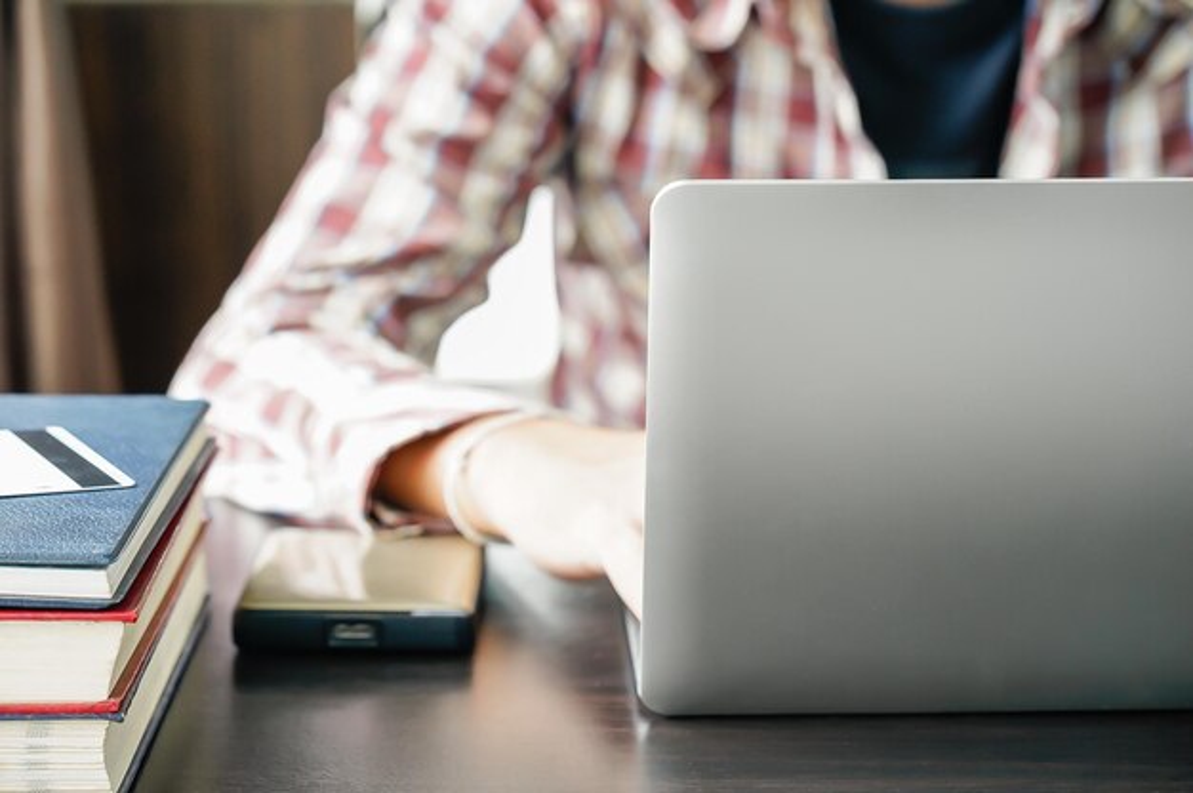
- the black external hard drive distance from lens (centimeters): 71.7
